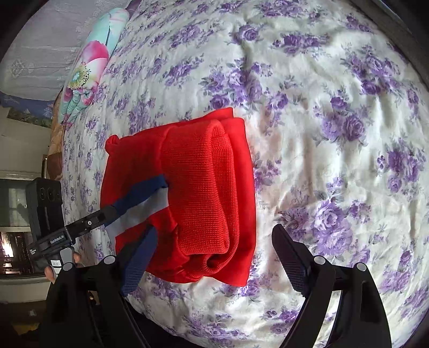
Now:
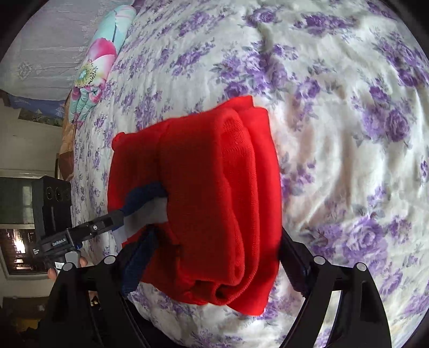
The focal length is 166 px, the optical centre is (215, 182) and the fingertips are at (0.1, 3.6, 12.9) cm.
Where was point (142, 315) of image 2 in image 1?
[136, 308]
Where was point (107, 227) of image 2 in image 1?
[101, 221]
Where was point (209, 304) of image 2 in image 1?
[200, 281]
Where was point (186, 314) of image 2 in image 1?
[178, 297]
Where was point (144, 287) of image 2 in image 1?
[140, 280]
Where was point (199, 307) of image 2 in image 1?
[190, 287]
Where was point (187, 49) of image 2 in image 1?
[179, 61]
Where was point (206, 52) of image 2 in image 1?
[195, 66]
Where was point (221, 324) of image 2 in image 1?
[211, 303]
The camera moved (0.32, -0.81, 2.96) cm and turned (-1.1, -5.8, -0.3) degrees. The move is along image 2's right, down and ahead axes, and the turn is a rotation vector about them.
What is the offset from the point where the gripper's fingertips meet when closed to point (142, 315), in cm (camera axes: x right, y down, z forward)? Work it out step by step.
Match in image 1: (136, 308)
Lens distortion: too large to triangulate
Estimated depth ≈ 20.4 cm
Right of the camera ≈ -13.2 cm
Down from the camera ≈ 24.1 cm
Offset = (right, down, depth) - fingertips = (-13.2, 24.1, 20.4) - (0.1, 3.6, 12.9) = (-13.3, 20.5, 7.5) cm
Would closing now pinch that exact spot? no
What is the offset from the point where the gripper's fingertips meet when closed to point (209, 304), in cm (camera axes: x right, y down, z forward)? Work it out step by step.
Match in image 1: (200, 281)
Lens distortion: too large to triangulate
Estimated depth ≈ 12.2 cm
Right of the camera ≈ -0.5 cm
Down from the camera ≈ 11.3 cm
Offset = (right, down, depth) - fingertips = (-0.5, 11.3, 12.2) - (0.1, 3.6, 12.9) = (-0.6, 7.7, -0.7) cm
Would closing now pinch that exact spot? no
